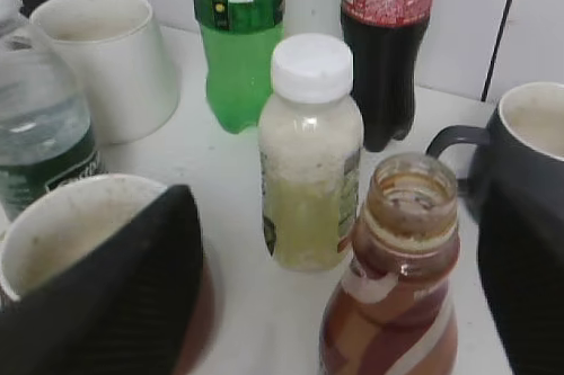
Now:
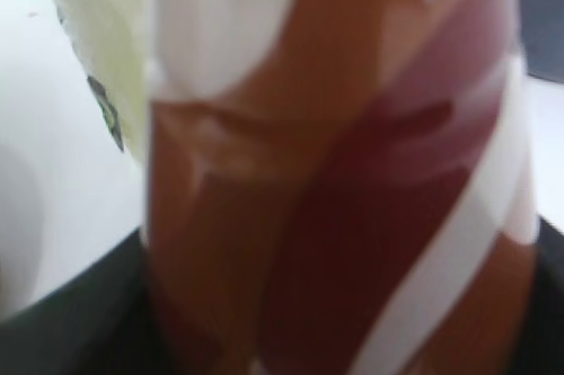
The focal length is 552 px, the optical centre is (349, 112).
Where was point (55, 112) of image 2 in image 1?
[229, 220]
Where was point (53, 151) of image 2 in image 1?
[230, 245]
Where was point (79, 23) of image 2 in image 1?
[275, 200]
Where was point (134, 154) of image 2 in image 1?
[277, 258]
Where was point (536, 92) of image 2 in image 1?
hidden
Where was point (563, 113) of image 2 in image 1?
hidden
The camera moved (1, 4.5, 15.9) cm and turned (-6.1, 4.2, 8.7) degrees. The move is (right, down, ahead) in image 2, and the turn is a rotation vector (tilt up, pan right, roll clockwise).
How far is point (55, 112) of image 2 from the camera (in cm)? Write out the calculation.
Same point in image 1: (229, 220)
Lens distortion: small
Without the rotation = (229, 220) rotated by (6.1, -4.2, -8.7) degrees = (202, 181)
Parallax in x = 202 - 55 = 147 px
Pixels from centre = 202 - 349 = -147 px
Depth = (focal length * move right - pixels from centre * move ahead) / parallax = (552 * 1 - (-147) * 15.9) / 147 = (552 - (-2337.3)) / 147 = 2889.3 / 147 = 19.7 cm
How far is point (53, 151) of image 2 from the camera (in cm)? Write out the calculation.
Same point in image 1: (230, 245)
Lens distortion: small
Without the rotation = (230, 245) rotated by (6.1, -4.2, -8.7) degrees = (207, 205)
Parallax in x = 207 - 53 = 154 px
Pixels from centre = 207 - 349 = -142 px
Depth = (focal length * move right - pixels from centre * move ahead) / parallax = (552 * 1 - (-142) * 15.9) / 154 = (552 - (-2257.8)) / 154 = 2809.8 / 154 = 18.2 cm
